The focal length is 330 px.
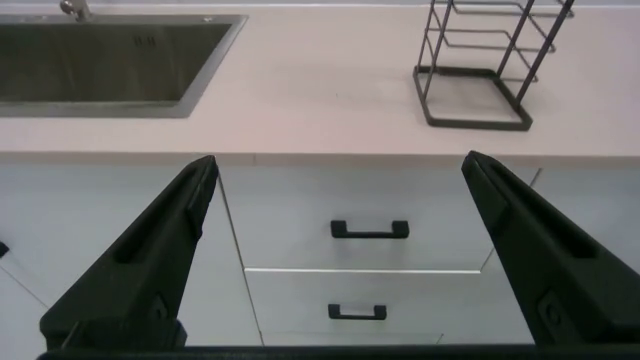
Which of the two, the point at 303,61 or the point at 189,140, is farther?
the point at 303,61

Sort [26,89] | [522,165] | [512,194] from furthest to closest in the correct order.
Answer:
1. [26,89]
2. [522,165]
3. [512,194]

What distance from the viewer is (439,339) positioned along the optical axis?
2.216 feet

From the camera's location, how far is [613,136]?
364 mm

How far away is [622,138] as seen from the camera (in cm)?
36.1

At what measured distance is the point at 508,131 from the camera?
1.210ft

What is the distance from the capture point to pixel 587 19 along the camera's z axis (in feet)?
2.410

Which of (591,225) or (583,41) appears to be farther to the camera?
(583,41)

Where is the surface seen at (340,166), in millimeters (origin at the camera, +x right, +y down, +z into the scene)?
(23, -20, 341)

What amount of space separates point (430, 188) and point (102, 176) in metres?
0.379

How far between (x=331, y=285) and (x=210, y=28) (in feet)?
1.811

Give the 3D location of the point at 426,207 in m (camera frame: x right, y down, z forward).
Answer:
(0.134, 0.027, 0.406)

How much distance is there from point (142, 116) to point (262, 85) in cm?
15.6

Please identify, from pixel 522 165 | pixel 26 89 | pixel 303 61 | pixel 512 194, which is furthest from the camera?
pixel 26 89

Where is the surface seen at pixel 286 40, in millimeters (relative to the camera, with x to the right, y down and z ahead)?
(-58, -265, 594)

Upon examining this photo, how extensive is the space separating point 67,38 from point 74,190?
1.571 ft

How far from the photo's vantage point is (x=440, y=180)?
374 mm

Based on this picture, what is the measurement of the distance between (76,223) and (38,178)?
0.080 meters

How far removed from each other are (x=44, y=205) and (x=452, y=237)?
1.747 feet

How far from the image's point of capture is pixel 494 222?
4.13 inches

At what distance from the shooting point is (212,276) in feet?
1.687

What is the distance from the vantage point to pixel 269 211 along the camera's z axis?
1.350 ft

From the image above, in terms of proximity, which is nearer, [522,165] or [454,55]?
[522,165]
